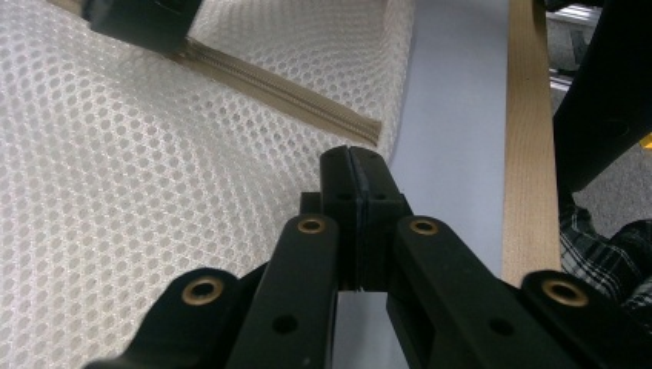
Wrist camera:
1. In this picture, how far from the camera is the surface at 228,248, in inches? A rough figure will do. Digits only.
4
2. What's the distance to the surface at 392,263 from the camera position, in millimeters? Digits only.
78
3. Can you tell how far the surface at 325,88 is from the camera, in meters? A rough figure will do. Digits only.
0.13
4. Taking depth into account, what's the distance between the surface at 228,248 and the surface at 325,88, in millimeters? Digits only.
69
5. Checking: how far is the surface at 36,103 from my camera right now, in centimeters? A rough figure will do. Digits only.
11
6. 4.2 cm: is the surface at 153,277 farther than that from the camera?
yes
